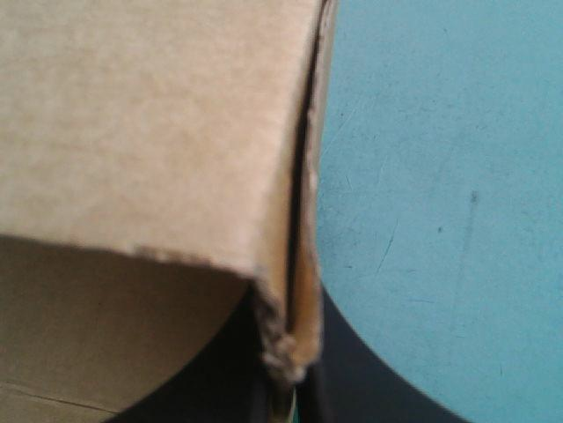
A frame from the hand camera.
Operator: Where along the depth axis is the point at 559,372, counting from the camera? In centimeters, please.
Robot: 30.1
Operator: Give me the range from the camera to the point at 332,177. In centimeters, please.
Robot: 33.4
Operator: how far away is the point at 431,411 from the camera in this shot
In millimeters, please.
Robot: 62
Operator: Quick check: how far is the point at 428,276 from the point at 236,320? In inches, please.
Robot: 10.0
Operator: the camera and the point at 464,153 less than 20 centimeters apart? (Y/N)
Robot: N
